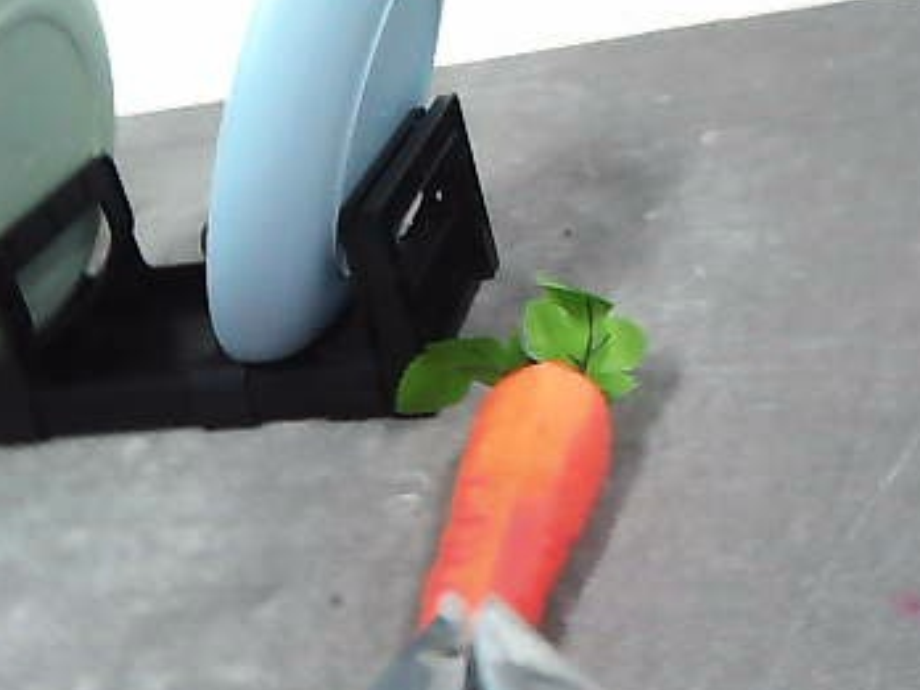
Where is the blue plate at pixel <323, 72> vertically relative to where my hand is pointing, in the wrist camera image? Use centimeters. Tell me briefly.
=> 3.8 cm up in the tool frame.
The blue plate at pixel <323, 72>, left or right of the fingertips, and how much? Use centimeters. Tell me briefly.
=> Looks like 4.2 cm left.
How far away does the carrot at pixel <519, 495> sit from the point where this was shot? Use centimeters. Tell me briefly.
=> 32.2 cm from the camera.
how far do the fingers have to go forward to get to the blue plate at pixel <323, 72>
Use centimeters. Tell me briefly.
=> 24.1 cm.
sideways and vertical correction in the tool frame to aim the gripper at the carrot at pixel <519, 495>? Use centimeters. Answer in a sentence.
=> Move the gripper 1.3 cm right and 6.6 cm down.
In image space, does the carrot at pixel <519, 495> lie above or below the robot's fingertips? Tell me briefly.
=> In the shot, the carrot at pixel <519, 495> is above the robot's fingertips.
